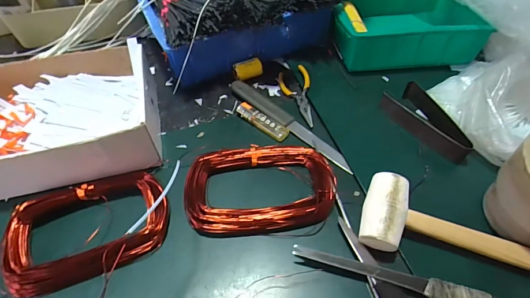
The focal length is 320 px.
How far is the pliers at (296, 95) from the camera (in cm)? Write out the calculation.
Edge pixels: (288, 69), (312, 128)
True span parallel to the image plane ~ 9.7 cm
Apparent span = sqrt((312 - 288)**2 + (128 - 69)**2) = 64 px
Depth = focal length * true span / apparent span = 320 * 9.7 / 64 = 48.5 cm
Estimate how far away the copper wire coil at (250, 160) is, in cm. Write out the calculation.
Edge pixels: (183, 197), (336, 183)
True span parallel to the image plane ~ 18.8 cm
Apparent span = sqrt((336 - 183)**2 + (197 - 183)**2) = 154 px
Depth = focal length * true span / apparent span = 320 * 18.8 / 154 = 39.1 cm
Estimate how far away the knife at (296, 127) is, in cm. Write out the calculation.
Edge pixels: (232, 82), (346, 162)
True span parallel to the image plane ~ 20.3 cm
Apparent span = sqrt((346 - 232)**2 + (162 - 82)**2) = 139 px
Depth = focal length * true span / apparent span = 320 * 20.3 / 139 = 46.7 cm
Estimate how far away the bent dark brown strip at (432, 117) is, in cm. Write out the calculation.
Edge pixels: (385, 91), (458, 163)
True span parallel to the image plane ~ 14.3 cm
Apparent span = sqrt((458 - 385)**2 + (163 - 91)**2) = 103 px
Depth = focal length * true span / apparent span = 320 * 14.3 / 103 = 44.4 cm
